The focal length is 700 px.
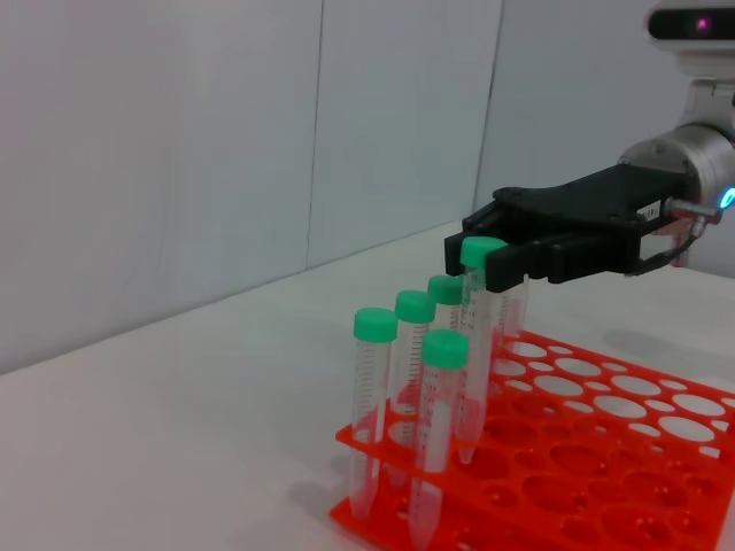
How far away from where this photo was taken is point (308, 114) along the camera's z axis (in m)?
0.684

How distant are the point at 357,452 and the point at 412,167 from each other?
1.864 feet

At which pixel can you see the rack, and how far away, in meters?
[596,458], 0.352 meters

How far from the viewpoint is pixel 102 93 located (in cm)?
50.2

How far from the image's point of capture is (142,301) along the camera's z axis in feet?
1.906

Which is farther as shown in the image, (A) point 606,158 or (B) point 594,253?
(A) point 606,158

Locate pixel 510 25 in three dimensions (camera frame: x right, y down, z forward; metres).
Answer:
(0.202, -0.339, 0.945)

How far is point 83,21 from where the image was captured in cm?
47.6

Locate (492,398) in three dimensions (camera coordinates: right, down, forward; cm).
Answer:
(7.6, 6.9, 40.0)

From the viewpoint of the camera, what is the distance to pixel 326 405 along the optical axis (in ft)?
1.579

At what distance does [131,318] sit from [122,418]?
0.148 metres

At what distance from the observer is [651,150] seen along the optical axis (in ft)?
1.413

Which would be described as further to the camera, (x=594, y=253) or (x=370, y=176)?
(x=370, y=176)

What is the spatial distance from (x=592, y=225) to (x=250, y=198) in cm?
36.8

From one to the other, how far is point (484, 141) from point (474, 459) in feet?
2.360

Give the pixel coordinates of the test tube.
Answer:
(476,344)

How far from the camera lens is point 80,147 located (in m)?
0.500

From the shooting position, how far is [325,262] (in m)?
0.774

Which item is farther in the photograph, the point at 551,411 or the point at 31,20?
the point at 31,20
